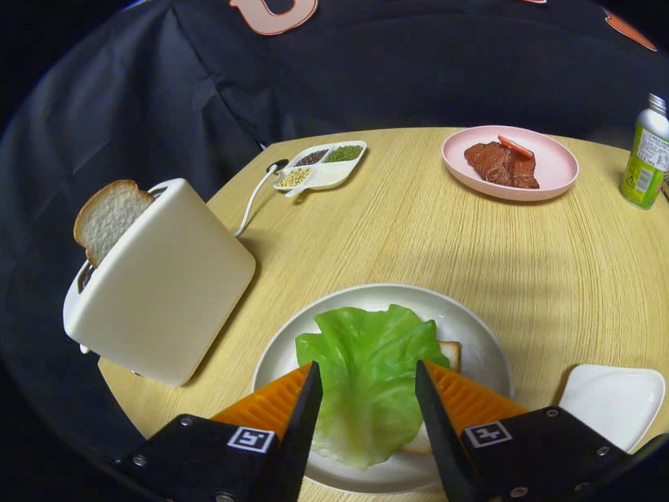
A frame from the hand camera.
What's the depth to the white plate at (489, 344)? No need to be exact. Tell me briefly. Roughly 6 inches from the viewpoint.
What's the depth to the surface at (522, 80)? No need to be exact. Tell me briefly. Roughly 13 inches from the viewpoint.
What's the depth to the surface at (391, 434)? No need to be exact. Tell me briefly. Roughly 5 inches from the viewpoint.
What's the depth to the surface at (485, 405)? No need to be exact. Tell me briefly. Roughly 3 inches from the viewpoint.
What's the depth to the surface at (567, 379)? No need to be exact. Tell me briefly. Roughly 5 inches from the viewpoint.
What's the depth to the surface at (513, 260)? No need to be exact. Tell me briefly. Roughly 9 inches from the viewpoint.
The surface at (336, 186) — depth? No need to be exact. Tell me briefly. Somewhere near 17 inches.
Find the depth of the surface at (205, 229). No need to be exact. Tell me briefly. I'd estimate 10 inches.
